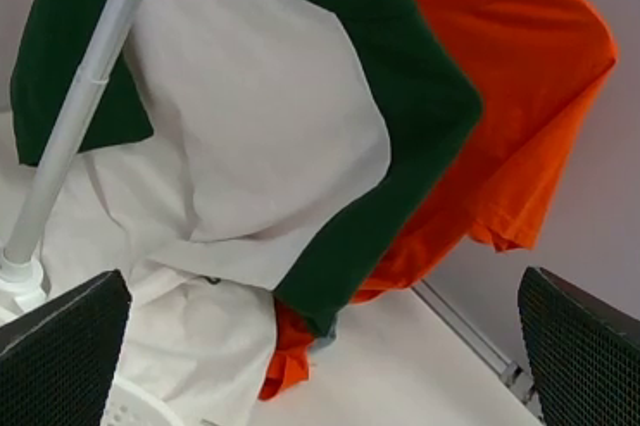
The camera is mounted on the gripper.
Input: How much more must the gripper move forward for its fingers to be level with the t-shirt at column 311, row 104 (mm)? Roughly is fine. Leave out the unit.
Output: 348
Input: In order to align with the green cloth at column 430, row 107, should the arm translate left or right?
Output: right
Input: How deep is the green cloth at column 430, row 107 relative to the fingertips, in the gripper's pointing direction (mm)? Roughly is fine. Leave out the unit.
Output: 316
